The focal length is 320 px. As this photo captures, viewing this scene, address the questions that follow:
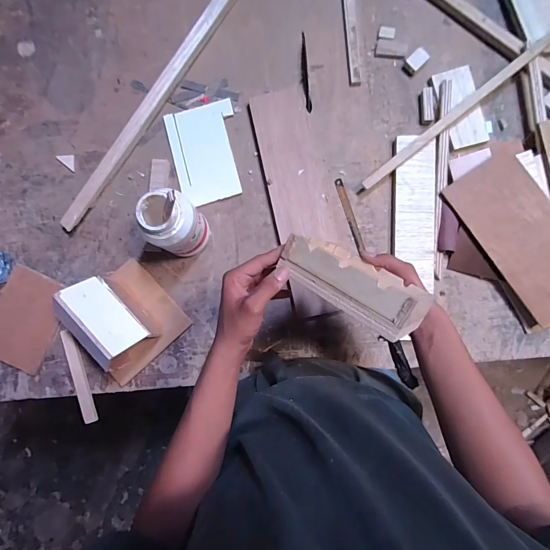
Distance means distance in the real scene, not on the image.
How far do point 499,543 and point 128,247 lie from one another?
692mm

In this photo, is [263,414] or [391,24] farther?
[391,24]

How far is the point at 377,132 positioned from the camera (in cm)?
66.9

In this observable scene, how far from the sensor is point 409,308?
307 mm

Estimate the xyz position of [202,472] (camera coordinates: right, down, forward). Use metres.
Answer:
(-0.080, 0.218, 0.344)

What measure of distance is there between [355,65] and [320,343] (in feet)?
1.891

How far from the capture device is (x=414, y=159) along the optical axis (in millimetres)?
646

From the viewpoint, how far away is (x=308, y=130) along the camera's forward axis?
670mm

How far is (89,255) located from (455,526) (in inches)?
28.57

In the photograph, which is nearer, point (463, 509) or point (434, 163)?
point (463, 509)

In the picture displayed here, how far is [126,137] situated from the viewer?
67.7cm

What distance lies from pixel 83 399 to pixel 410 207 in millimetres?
755

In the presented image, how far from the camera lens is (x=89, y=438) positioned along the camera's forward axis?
147.4 cm

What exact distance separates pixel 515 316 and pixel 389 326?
18.48 inches

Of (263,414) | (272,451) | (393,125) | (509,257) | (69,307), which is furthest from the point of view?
(393,125)

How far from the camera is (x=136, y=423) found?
59.22 inches

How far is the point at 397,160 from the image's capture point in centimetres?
63.3

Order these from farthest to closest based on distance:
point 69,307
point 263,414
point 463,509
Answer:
point 69,307 > point 263,414 > point 463,509

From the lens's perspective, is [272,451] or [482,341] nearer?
[272,451]

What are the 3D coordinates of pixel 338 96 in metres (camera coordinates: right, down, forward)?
(0.132, -0.370, 0.684)

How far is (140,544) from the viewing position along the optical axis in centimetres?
29.7

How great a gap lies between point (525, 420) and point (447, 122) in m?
1.371

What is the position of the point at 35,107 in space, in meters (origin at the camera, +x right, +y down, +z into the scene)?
(-0.521, -0.362, 0.718)
